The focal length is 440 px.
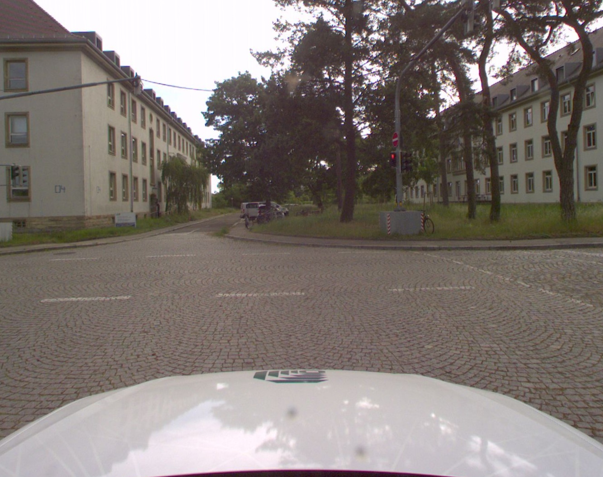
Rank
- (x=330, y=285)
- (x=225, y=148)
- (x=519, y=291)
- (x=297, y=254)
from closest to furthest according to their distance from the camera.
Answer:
(x=519, y=291), (x=330, y=285), (x=297, y=254), (x=225, y=148)

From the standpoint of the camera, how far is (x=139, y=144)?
39.7m

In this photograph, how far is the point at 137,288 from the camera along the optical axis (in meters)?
8.32

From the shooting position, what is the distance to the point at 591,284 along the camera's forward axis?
26.1 feet

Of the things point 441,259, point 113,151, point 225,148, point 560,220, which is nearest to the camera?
point 441,259

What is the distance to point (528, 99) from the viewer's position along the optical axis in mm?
46493

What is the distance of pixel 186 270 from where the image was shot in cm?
1038

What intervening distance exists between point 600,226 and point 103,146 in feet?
97.2

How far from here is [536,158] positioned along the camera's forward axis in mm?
46559

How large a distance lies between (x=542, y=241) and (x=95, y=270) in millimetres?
13979

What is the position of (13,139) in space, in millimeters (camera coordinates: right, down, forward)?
(-20383, -6856, 29659)

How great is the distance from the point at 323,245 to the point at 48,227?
20.1 meters

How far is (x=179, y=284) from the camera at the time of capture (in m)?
8.47

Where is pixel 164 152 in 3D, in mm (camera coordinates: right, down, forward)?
(-16095, -9927, 49696)

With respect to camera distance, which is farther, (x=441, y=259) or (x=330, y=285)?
(x=441, y=259)

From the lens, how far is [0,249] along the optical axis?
17.8 m

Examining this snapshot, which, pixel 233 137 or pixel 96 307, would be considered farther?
pixel 233 137

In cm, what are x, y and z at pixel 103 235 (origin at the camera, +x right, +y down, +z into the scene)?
(-1135, -21, 2464)

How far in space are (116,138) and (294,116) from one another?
1817 cm

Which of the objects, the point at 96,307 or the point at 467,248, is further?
the point at 467,248

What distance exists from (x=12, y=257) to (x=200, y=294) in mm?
11148

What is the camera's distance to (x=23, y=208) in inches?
1070

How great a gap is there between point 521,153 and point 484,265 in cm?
4472
